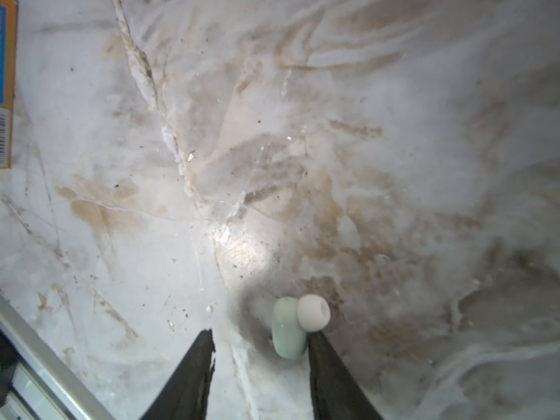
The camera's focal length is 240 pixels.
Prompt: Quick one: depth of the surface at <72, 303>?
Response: around 0.133 m

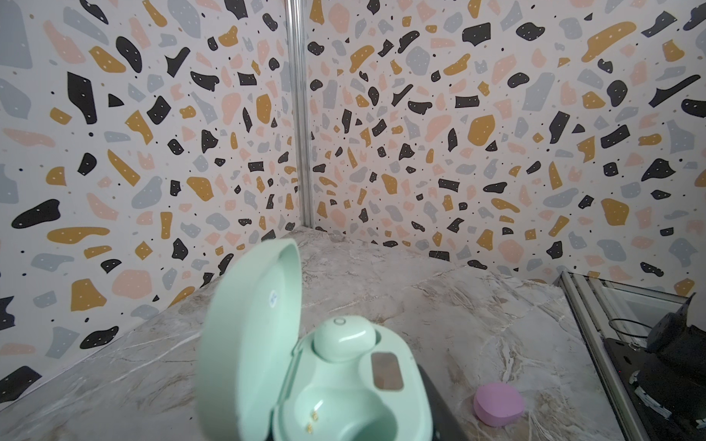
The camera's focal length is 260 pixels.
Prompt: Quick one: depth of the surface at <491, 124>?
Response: around 0.607 m

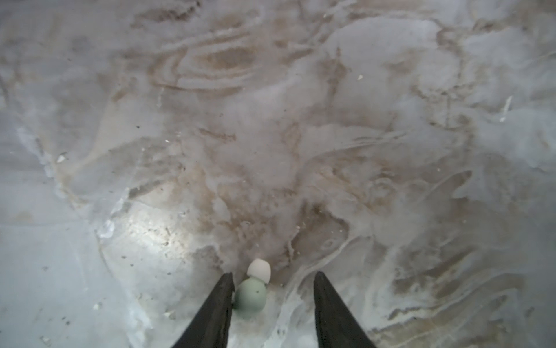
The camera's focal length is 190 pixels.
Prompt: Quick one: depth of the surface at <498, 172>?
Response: around 0.134 m

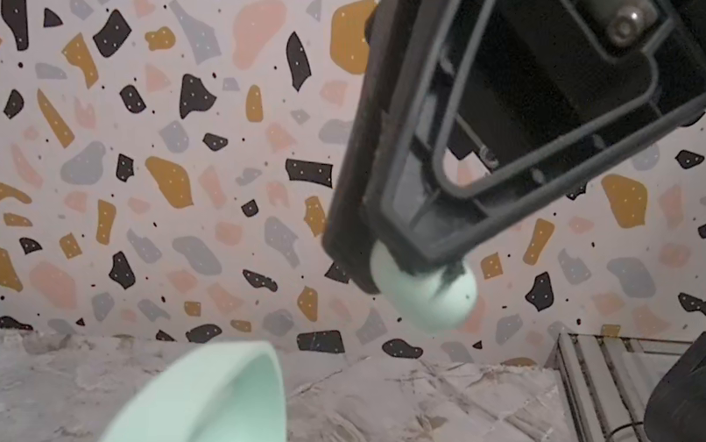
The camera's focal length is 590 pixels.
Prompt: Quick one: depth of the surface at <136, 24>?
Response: around 0.660 m

